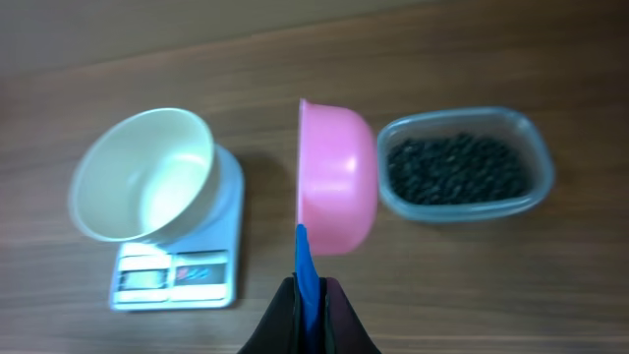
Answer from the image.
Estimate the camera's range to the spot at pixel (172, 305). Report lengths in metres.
0.359 m.

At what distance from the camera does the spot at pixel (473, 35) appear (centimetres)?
48.5 cm.

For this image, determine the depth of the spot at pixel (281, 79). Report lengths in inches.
20.5 in.

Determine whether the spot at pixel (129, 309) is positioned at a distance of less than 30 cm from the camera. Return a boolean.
False

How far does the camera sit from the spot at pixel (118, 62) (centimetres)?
63.1 cm.

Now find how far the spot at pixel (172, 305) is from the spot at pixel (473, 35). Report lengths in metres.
0.559 m.

